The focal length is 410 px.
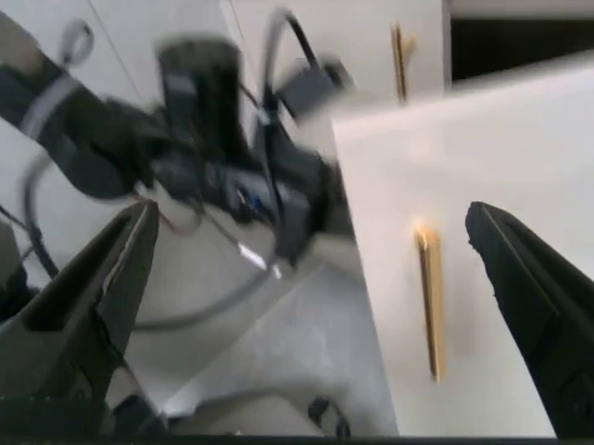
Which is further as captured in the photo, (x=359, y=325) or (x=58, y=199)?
(x=359, y=325)

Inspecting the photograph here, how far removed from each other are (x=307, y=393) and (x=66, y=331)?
0.876 metres

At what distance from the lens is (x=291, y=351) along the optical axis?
0.954 m

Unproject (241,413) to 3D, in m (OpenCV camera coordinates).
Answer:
(-0.121, 0.418, 0.880)

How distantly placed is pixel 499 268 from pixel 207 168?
27.3cm

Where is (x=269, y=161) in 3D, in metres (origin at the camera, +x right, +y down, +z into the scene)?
(-0.022, -0.049, 0.322)

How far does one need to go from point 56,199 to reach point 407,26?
0.591 metres

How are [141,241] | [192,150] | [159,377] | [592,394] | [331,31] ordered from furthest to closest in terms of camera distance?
1. [159,377]
2. [331,31]
3. [192,150]
4. [141,241]
5. [592,394]

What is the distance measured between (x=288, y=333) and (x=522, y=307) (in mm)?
931

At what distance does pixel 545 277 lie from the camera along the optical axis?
0.090 metres

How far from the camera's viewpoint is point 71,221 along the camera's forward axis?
69.3 cm

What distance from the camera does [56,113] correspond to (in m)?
0.348

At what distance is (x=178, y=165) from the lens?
0.349 meters

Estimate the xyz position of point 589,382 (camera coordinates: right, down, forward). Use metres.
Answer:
(0.054, 0.029, 0.075)

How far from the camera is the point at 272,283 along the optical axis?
1056 mm

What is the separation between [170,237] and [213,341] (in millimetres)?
324

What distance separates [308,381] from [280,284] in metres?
0.266

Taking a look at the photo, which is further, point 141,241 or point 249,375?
point 249,375

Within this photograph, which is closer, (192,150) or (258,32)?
(192,150)

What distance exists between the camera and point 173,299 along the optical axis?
87.6cm

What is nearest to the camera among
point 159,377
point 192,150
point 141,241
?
point 141,241

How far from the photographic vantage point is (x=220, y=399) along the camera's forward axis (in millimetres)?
918

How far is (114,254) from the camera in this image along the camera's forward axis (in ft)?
0.308
